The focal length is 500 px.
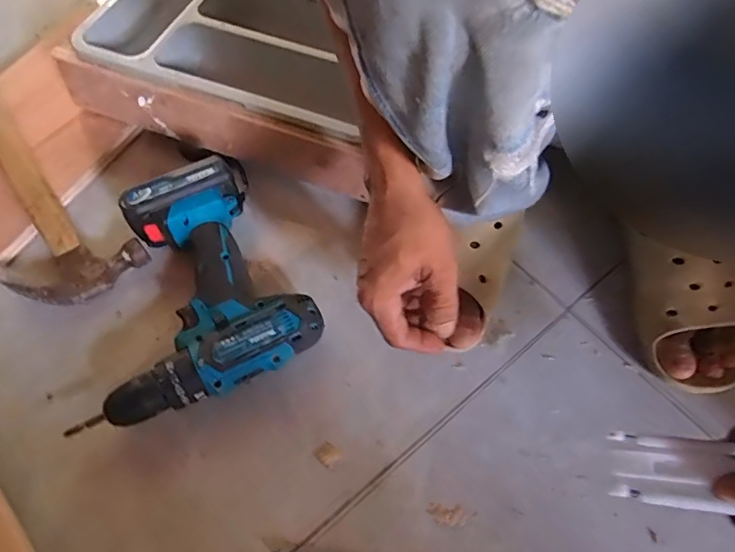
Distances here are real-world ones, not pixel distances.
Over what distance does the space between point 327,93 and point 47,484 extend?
1.517 feet

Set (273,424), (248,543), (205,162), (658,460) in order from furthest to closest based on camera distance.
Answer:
1. (205,162)
2. (273,424)
3. (248,543)
4. (658,460)

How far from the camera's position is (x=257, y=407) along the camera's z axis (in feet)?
1.44

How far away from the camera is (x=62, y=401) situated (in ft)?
1.43

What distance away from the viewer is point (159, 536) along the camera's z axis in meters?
0.39

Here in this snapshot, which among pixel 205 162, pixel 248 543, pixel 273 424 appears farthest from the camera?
pixel 205 162

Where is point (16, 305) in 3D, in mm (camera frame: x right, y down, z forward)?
(-351, 30, 486)

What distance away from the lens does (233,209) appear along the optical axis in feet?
1.64

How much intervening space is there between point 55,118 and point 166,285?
270 millimetres

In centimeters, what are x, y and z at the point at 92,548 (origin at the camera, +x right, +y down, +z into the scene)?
(-21.5, 21.3, 37.4)

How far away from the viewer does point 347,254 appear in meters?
0.54

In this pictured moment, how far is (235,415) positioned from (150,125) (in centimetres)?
34.6

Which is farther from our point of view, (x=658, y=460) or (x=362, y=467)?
(x=362, y=467)

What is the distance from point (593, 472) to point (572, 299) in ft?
0.53

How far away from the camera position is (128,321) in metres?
0.48

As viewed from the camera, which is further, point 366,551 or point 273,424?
point 273,424

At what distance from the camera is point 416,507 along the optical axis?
40.4 centimetres

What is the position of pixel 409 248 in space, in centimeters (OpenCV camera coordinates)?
(2.9, -1.9, 34.5)

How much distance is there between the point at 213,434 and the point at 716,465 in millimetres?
368

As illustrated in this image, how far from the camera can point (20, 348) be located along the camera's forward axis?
46.0 centimetres

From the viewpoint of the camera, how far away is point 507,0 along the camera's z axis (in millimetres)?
140

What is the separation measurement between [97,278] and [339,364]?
0.820ft
